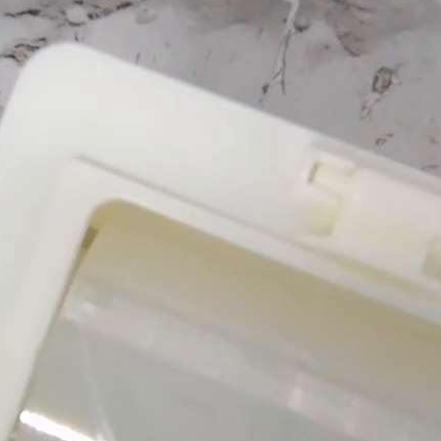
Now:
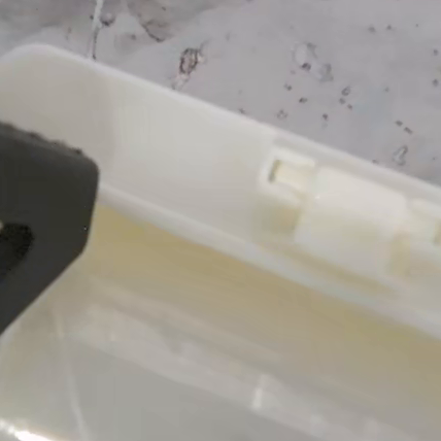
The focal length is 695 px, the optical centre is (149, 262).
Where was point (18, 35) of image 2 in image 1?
[200, 27]
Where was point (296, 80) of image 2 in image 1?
out of view
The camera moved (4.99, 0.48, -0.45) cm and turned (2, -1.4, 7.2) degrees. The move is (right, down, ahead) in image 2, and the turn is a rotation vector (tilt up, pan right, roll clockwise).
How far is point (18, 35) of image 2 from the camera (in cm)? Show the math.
Same point in image 1: (200, 27)
Lens distortion: small, but non-square pixels can throw off triangulation
Depth by eye ~ 19.4 cm
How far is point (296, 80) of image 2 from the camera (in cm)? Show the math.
Same point in image 1: out of view, so can't triangulate
Depth by eye ~ 18.3 cm
